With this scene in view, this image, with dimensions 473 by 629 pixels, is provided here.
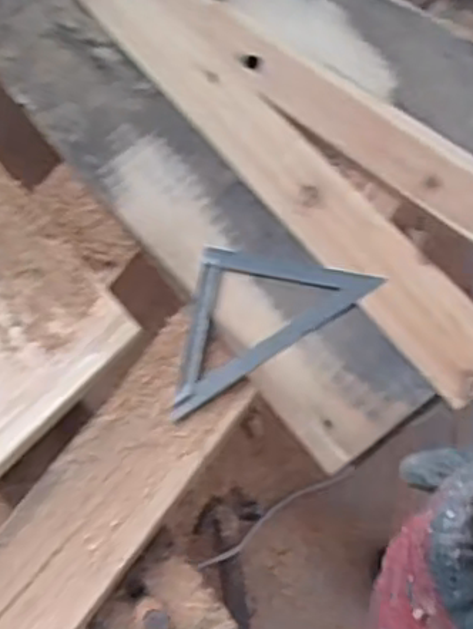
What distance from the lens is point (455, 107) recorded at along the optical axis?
1.055 m

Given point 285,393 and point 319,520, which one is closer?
point 285,393

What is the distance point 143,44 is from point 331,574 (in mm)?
888

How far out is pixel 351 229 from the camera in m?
0.985

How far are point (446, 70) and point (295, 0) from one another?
0.218 meters

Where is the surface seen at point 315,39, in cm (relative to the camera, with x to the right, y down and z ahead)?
(10.0, -34.9, 110.5)

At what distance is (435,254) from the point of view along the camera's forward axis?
1588 millimetres

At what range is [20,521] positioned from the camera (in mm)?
871

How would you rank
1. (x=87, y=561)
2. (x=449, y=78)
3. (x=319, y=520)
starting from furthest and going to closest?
(x=319, y=520)
(x=449, y=78)
(x=87, y=561)

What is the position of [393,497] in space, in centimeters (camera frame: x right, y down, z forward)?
(27.6, 32.2, 142.6)

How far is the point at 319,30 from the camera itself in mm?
1110

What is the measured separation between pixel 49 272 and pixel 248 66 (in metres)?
0.374

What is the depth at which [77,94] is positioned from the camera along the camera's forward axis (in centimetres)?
105.2

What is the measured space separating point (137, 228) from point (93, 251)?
0.059 meters

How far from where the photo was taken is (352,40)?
1.105 metres

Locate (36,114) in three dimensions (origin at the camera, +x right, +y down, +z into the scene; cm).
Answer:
(-25.1, -24.7, 105.8)

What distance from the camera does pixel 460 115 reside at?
1.050m

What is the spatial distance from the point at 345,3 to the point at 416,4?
9.8 cm

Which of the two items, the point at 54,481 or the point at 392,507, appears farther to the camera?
the point at 392,507

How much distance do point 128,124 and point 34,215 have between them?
16.4 centimetres

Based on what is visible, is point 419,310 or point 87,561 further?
point 419,310

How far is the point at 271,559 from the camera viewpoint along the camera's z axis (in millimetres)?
1378

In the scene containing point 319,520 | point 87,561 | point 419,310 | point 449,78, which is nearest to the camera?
point 87,561
